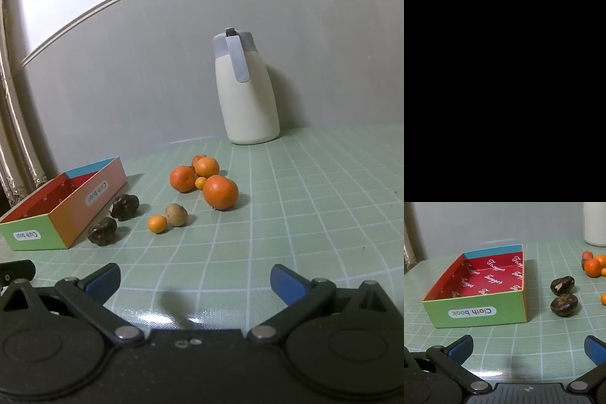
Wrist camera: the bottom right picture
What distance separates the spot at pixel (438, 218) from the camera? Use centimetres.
64.7 cm
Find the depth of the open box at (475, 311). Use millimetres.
249 mm
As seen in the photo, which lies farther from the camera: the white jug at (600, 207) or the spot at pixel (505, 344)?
the white jug at (600, 207)
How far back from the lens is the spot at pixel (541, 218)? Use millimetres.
577 mm
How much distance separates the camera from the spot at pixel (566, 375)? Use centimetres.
16.7 cm
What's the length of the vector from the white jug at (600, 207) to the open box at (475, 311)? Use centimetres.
47.1 cm
